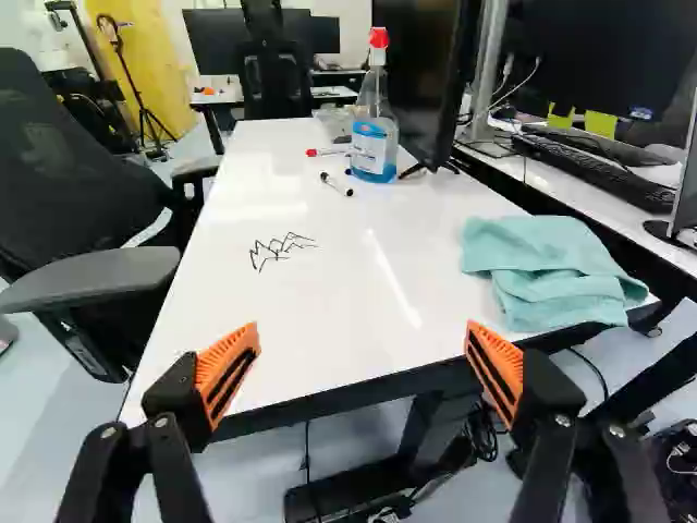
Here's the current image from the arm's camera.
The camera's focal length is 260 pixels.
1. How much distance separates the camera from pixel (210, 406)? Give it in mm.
124 mm
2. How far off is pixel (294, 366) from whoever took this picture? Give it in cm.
24.5 cm
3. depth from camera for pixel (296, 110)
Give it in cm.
140.8 cm
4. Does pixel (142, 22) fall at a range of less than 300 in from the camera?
yep
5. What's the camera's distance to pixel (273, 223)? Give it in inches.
18.0 in
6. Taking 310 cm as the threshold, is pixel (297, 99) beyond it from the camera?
nope
